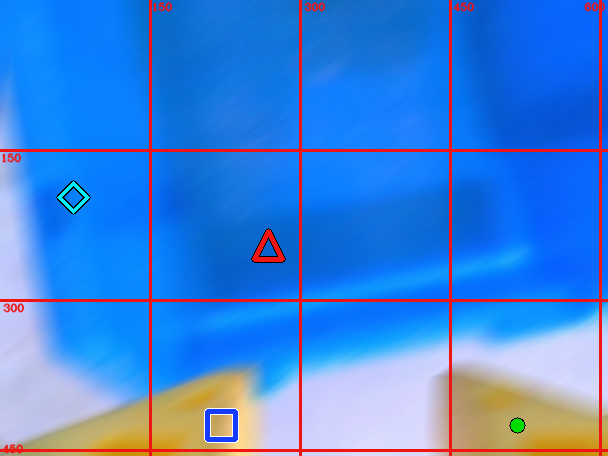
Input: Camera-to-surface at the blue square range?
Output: 7.3 cm
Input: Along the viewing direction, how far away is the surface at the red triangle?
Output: 23.6 cm
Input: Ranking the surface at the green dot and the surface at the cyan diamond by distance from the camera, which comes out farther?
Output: the surface at the cyan diamond
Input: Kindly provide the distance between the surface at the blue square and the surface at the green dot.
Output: 3.6 cm
